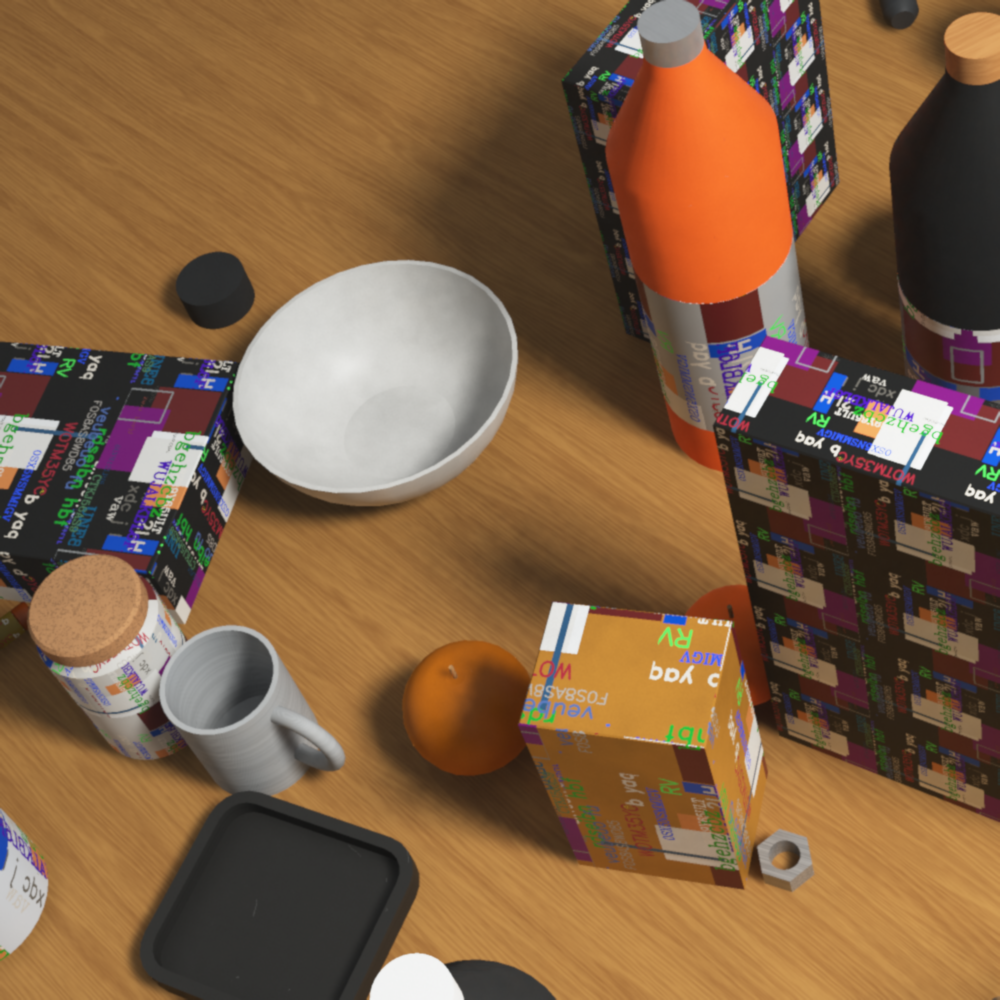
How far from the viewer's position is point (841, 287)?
1.217 m

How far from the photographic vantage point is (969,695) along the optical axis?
2.960 ft

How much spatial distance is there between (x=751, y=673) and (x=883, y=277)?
0.318 m

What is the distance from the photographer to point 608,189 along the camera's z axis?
111.6 centimetres

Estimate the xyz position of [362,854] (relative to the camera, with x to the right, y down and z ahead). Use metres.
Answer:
(-0.075, 0.192, 1.060)

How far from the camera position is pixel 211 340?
4.293ft

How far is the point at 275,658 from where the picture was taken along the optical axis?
105.7cm

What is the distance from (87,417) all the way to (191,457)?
0.274 feet

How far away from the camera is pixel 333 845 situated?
106.7cm

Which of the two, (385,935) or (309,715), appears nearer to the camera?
(385,935)

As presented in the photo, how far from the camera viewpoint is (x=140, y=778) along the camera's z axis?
44.20 inches

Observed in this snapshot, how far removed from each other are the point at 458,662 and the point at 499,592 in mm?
109

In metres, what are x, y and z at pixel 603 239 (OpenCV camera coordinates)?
(0.061, -0.155, 1.161)

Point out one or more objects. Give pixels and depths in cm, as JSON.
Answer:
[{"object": "nut", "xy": [780, 846], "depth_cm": 100.6}, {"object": "tray", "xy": [279, 906], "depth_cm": 105.3}]

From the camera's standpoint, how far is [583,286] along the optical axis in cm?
126.4

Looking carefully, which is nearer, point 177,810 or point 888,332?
point 177,810

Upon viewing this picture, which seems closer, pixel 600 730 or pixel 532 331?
pixel 600 730

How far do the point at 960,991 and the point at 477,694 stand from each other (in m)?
0.284
